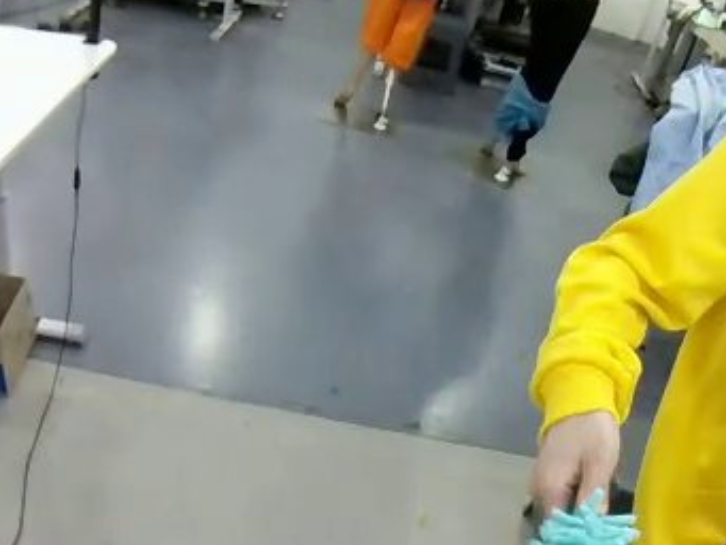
### how far between the spot at [213, 124] and the spot at [147, 41]
(in m)
1.09

### Range to the spot at [254, 101]? (in m)
3.65

### Distance of the spot at [147, 41] from the lens? (in m)
4.08

### So how far away from us is the spot at [3, 388] in this picture? (in m)
1.89

### Give me the depth of the spot at [213, 124]. (in m)
3.36

